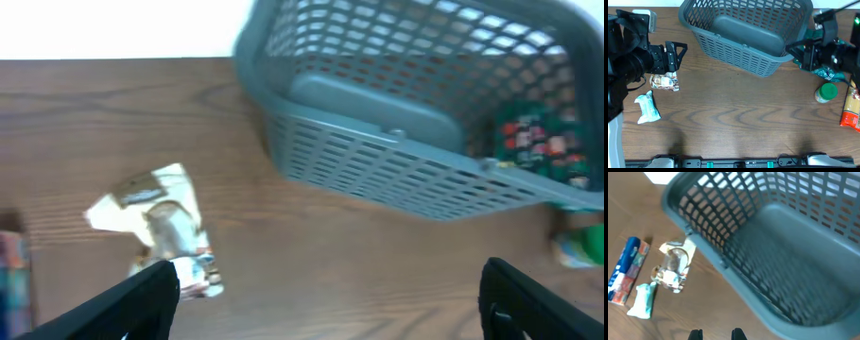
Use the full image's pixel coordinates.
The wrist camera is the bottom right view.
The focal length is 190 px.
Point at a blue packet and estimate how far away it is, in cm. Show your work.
Position in the image: (622, 267)
Opposite edges: (611, 302), (640, 239)
Size in the image = √((640 − 611)² + (302 − 239)²) = 69 px
True size ≈ 26.4 cm
Distance from the camera = focal length × true size / size in the image = 190 × 26.4 / 69 = 72.7 cm
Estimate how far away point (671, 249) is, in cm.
66.3
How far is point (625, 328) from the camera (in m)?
0.683
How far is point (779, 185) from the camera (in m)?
0.502
